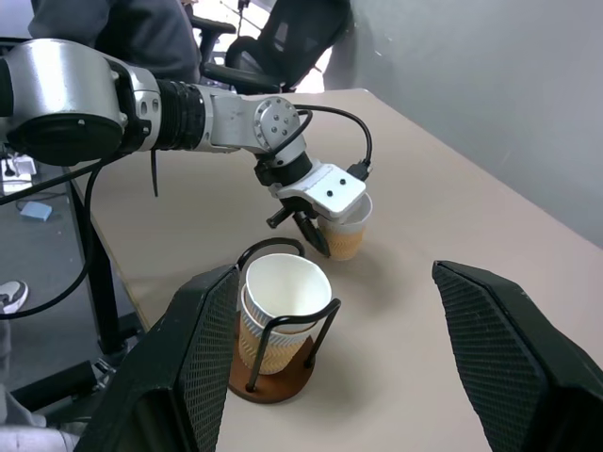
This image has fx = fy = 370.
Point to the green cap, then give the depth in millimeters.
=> Not found
Estimate depth: point [442, 153]. Give it in millimeters. Roughly is fine. Number only.
=> 836
Where in the image can you see the holder?
=> [303, 374]
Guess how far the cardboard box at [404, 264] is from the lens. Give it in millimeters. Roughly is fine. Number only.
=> No cardboard box in view
